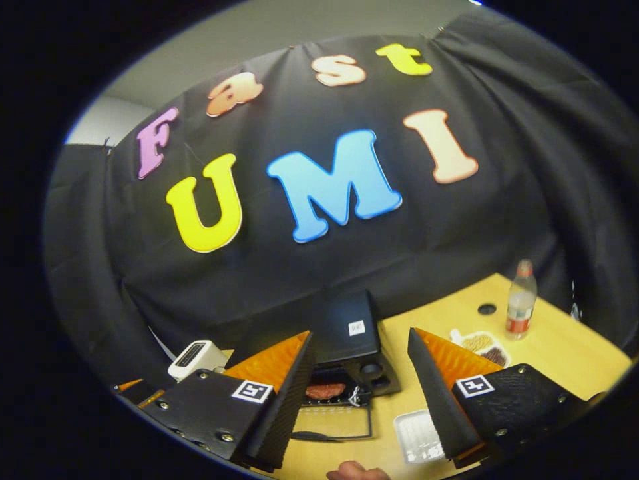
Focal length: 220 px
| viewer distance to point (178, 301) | 66 centimeters |
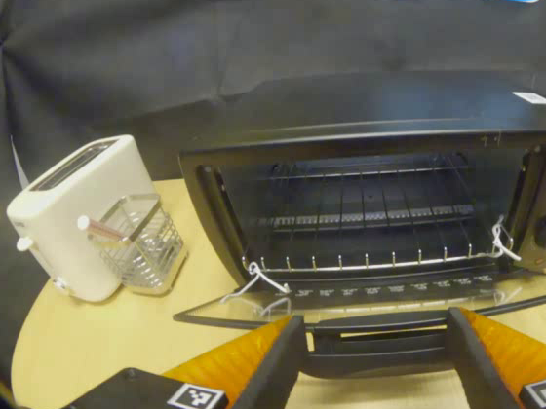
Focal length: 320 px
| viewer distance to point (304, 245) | 37 centimeters |
